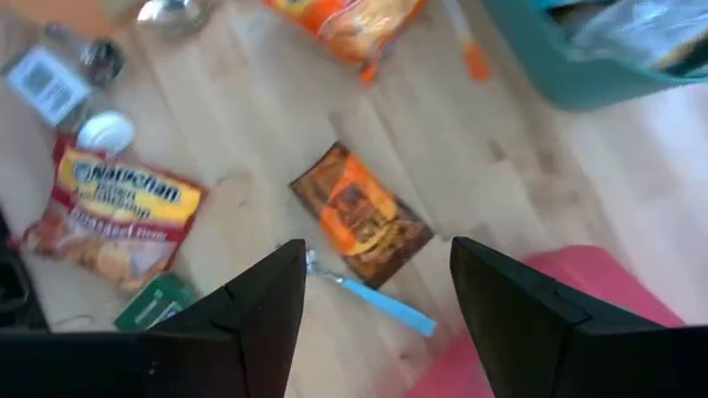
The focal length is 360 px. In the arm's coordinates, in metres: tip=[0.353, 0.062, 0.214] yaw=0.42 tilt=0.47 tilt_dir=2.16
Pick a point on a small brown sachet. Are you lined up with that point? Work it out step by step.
Small brown sachet: at (364, 216)
Spot straight below the gripper: (385, 240)
Error right in the image ~ -0.018 m
Error up in the image ~ 0.022 m
Image right, in the arm's axes = (cos(yaw), sin(yaw)) = (cos(0.42), sin(0.42)) = (0.913, 0.408)
Image up, in the arm's axes = (-sin(yaw), cos(yaw)) = (-0.408, 0.913)
Move = error right * image right + error up * image up = -0.018 * (0.913, 0.408) + 0.022 * (-0.408, 0.913) = (-0.025, 0.013) m
Goal = tip + move = (0.353, 0.062) + (-0.025, 0.013) = (0.328, 0.075) m
Length of the move = sqrt((-0.025)**2 + 0.013**2) = 0.028 m
Lined up (within 0.02 m)? 0.028 >= 0.02, so no
